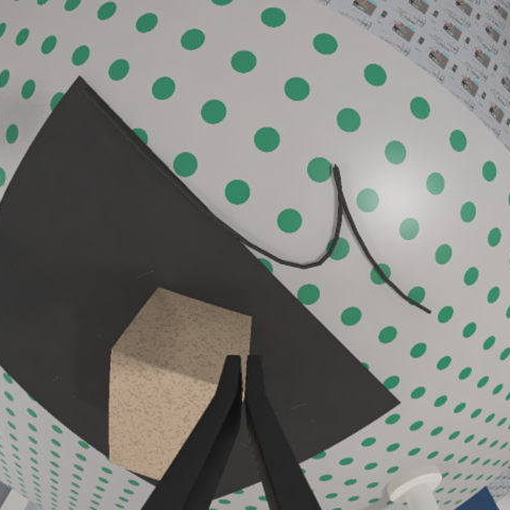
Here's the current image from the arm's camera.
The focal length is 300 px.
Query: How far does the arm still need to advance before the fingertips are even with the box @ 168,376 (centimeters)? Number only.
Result: 1.8
Query: By how much, and which way, is the box @ 168,376 off to the side of the gripper (centimeters)?
Result: left by 4.7
Query: Estimate the gripper-frame move that brings the fingertips to the spot at pixel 493,186. Use centimeters.
Result: right by 22.4 / up by 9.1 / forward by 11.4
Query: To center the gripper's aim on the box @ 168,376, which vertical direction in the camera picture?
Result: down
Query: Report fingertip-to-spot at pixel 90,82 range. Use centimeters. Number only.
Result: 25.0
